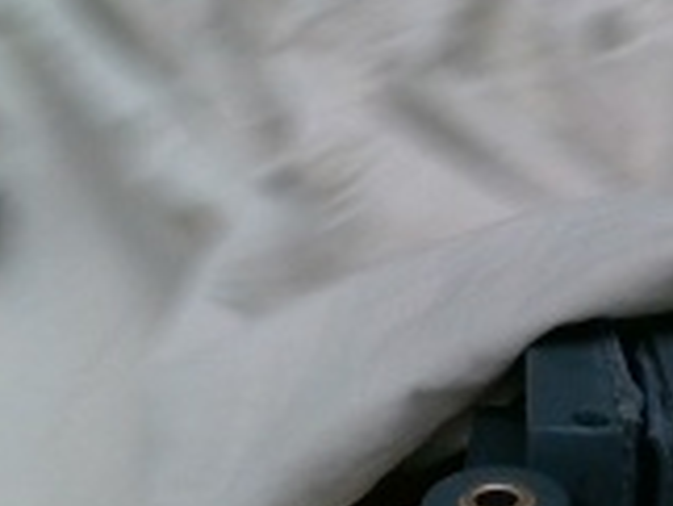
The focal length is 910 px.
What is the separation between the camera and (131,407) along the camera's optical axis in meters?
0.258

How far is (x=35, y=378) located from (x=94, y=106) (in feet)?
0.344

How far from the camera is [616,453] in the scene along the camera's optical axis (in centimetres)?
7.7

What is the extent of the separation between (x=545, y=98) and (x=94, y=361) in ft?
0.504

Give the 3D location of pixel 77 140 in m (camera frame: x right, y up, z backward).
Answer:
(-0.084, 0.037, -0.335)

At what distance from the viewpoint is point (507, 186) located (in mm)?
255

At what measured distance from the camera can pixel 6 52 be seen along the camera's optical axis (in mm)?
384

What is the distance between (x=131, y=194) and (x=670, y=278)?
230 millimetres

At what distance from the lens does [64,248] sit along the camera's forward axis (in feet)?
1.007

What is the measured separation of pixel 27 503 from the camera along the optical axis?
247 mm

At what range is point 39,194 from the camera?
327 millimetres

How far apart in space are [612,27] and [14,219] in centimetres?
20.4

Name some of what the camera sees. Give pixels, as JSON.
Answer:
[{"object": "raised fabric", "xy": [282, 207]}]

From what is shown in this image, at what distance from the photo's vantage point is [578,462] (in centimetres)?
7.9

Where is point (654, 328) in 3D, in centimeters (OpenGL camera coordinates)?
(3.6, -0.8, -9.9)
